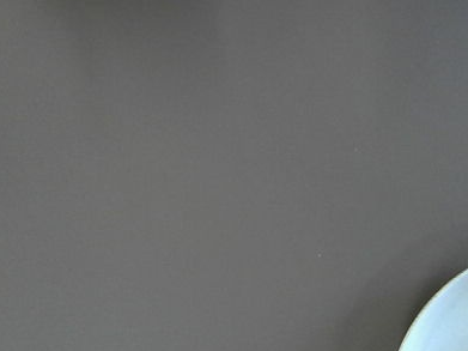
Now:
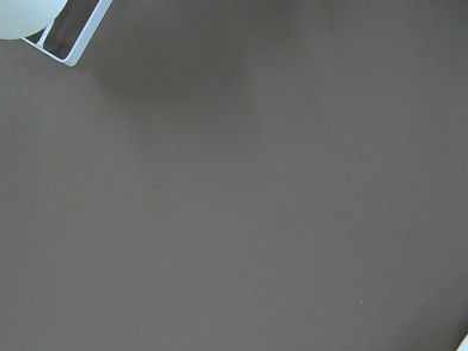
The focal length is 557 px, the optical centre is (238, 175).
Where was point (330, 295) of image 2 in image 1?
[287, 248]
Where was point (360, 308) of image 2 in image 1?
[318, 264]
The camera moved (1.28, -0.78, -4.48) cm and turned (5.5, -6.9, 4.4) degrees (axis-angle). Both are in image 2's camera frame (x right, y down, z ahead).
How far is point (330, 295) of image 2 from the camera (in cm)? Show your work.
Match in image 1: (287, 248)
Lens distortion: small
Without the rotation = (287, 248) rotated by (-5.5, 6.9, -4.4) degrees = (365, 298)
Parallax in x = 365 − 330 = 35 px
Pixels from centre = 365 − 238 = 127 px
Depth = (focal length × move right − pixels from centre × move ahead) ÷ parallax = (557 × 1.28 − 127 × (-4.48)) ÷ 35 = (712.96 − (-568.96)) ÷ 35 = 1281.92 ÷ 35 = 36.6 cm
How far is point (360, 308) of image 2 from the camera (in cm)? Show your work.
Match in image 1: (318, 264)
Lens distortion: small
Without the rotation = (318, 264) rotated by (-5.5, 6.9, -4.4) degrees = (399, 314)
Parallax in x = 399 − 360 = 39 px
Pixels from centre = 399 − 238 = 161 px
Depth = (focal length × move right − pixels from centre × move ahead) ÷ parallax = (557 × 1.28 − 161 × (-4.48)) ÷ 39 = (712.96 − (-721.28)) ÷ 39 = 1434.24 ÷ 39 = 36.8 cm
